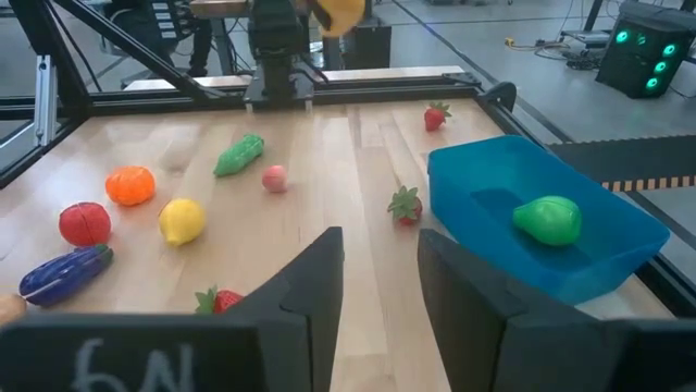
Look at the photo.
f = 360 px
The gripper should line up with the blue tupperware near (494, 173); which way should it move sideways? Right.
With the pink ball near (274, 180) fixed, is moving the gripper to the right what it would take to align them? No.
